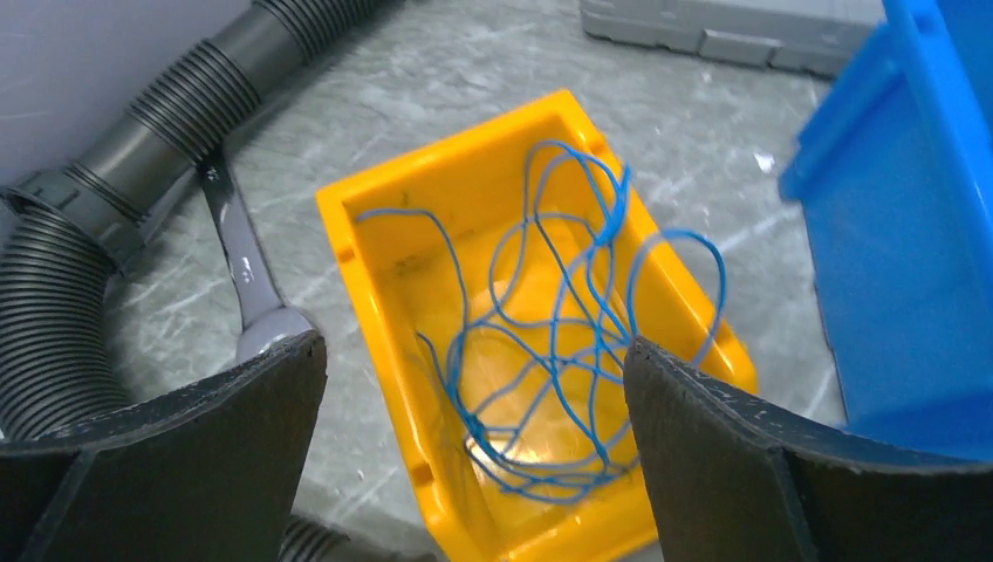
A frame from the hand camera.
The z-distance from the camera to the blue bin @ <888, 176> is 200 mm.
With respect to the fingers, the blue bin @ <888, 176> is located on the right.
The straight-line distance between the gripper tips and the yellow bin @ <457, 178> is 102 mm.
